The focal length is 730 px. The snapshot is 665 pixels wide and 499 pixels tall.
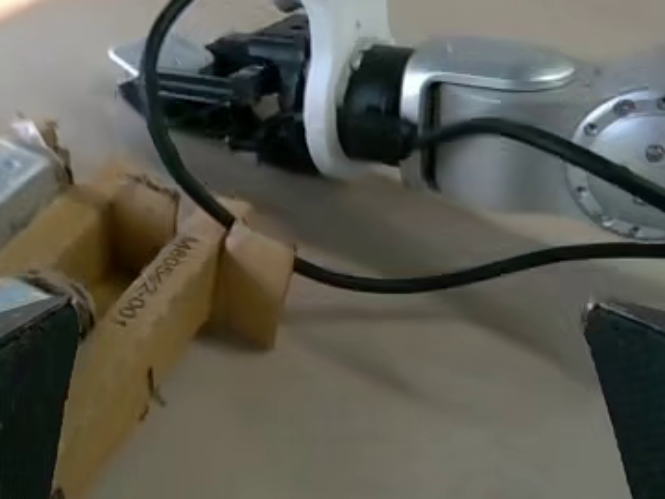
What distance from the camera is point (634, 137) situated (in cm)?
24.4

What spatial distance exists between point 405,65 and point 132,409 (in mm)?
156

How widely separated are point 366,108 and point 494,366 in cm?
10.6

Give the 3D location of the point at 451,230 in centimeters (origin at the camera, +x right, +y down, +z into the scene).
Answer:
(5.0, -0.8, 31.6)

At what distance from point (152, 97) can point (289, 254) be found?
8.3 centimetres

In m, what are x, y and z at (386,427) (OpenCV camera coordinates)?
(0.018, 0.059, 0.243)

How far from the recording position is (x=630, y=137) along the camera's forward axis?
244mm

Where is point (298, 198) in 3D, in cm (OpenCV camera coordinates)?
(-1.5, -2.2, 31.6)

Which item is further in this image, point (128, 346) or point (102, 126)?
point (102, 126)

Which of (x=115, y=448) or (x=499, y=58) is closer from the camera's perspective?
(x=115, y=448)

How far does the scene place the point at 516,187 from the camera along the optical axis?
26.9 cm

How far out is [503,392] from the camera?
25.9 cm

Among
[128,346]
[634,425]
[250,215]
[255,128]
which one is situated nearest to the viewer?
[634,425]

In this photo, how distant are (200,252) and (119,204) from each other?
0.039 meters

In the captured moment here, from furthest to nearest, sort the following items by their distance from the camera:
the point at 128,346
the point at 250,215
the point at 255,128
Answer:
the point at 255,128 → the point at 250,215 → the point at 128,346

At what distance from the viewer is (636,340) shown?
0.091m

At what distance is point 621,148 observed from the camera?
9.67 inches

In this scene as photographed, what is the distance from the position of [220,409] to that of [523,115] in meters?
0.143

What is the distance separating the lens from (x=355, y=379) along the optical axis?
25.5 cm

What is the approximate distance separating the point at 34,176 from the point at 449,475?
170 mm

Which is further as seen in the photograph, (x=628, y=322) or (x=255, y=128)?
(x=255, y=128)

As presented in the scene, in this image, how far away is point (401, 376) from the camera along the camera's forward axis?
0.259 meters

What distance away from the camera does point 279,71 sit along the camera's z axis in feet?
1.001
